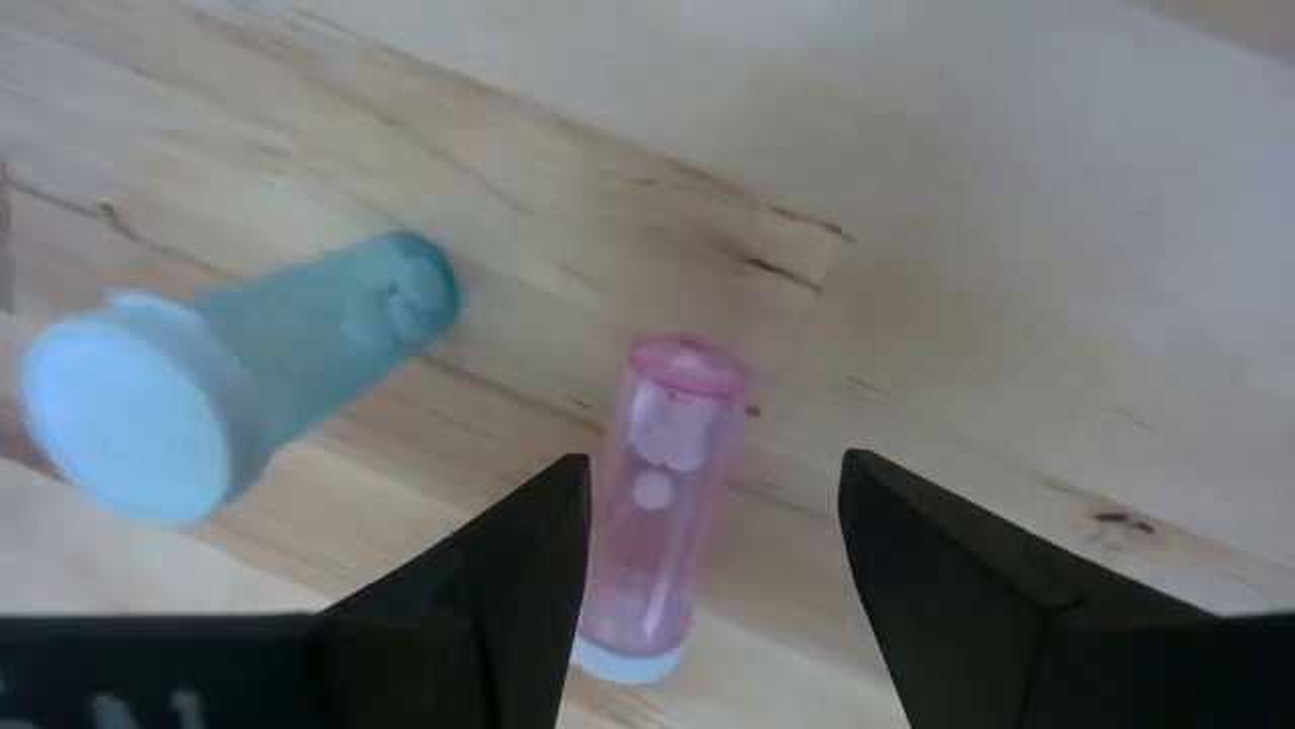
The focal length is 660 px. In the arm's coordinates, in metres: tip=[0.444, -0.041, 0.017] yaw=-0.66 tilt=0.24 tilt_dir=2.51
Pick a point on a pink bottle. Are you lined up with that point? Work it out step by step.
Pink bottle: at (664, 497)
Going straight down, the gripper lands at: (729, 454)
Error right in the picture ≈ -0.011 m
Error up in the picture ≈ -0.007 m
Picture right, in the arm's axes = (cos(yaw), sin(yaw)) = (cos(-0.66), sin(-0.66)) = (0.790, -0.613)
Picture up, in the arm's axes = (-sin(yaw), cos(yaw)) = (0.613, 0.790)
Move = error right × picture right + error up × picture up = -0.011 × (0.790, -0.613) + (-0.007) × (0.613, 0.790) = (-0.013, 0.001) m
New position = tip + move = (0.444, -0.041) + (-0.013, 0.001) = (0.431, -0.040) m
Length of the move = √((-0.013)² + 0.001²) = 0.013 m
Lined up (within 0.02 m)? 0.013 < 0.02, so yes
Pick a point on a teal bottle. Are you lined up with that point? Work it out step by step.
Teal bottle: at (223, 385)
Going straight down, the gripper lands at: (729, 454)
Error right in the picture ≈ -0.046 m
Error up in the picture ≈ 0.030 m
Picture right, in the arm's axes = (cos(yaw), sin(yaw)) = (cos(-0.66), sin(-0.66)) = (0.790, -0.613)
Picture up, in the arm's axes = (-sin(yaw), cos(yaw)) = (0.613, 0.790)
Move = error right × picture right + error up × picture up = -0.046 × (0.790, -0.613) + 0.030 × (0.613, 0.790) = (-0.018, 0.052) m
New position = tip + move = (0.444, -0.041) + (-0.018, 0.052) = (0.426, 0.011) m
Length of the move = √((-0.018)² + 0.052²) = 0.055 m
Lined up (within 0.02 m)? 0.055 ≥ 0.02, so no
